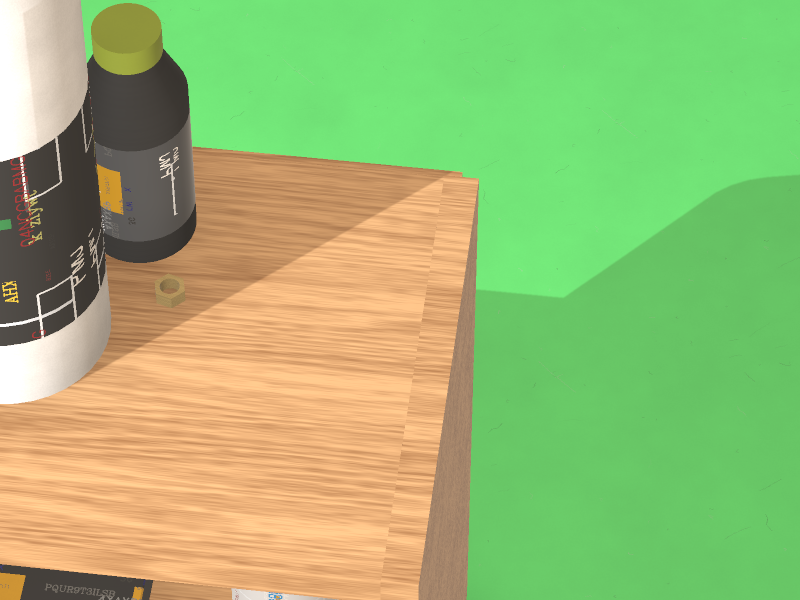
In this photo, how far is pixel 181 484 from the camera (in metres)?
1.49

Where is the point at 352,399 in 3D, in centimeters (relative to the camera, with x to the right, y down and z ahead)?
(-2.1, 4.3, 152.1)

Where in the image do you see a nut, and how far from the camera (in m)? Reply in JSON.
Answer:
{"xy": [167, 284], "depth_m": 1.559}

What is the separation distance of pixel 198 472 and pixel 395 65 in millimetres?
650

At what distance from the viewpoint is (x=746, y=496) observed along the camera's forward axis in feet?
6.23

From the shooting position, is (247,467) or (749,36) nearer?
(247,467)

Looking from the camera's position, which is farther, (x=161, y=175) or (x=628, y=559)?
(x=628, y=559)

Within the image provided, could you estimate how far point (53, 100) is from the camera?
1394 millimetres

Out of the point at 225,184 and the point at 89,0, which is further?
the point at 89,0

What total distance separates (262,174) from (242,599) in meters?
0.23

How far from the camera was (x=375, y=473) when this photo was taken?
149.6 cm

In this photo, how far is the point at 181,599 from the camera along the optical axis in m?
1.84

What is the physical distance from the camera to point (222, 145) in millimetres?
2062

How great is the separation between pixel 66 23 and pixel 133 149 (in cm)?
14.5

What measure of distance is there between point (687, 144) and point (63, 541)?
0.69 meters

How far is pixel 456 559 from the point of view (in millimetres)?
1723

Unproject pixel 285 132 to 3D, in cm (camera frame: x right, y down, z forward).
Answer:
(-6.7, -9.9, 206.9)

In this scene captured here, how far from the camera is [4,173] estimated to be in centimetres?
140.7
